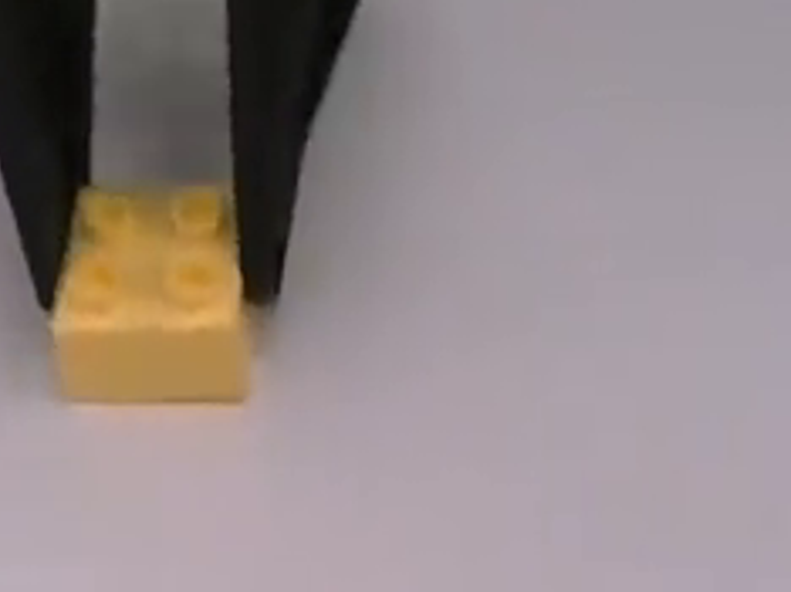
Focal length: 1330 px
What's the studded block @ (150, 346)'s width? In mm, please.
32mm
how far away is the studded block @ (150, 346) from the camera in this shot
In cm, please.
23.1cm
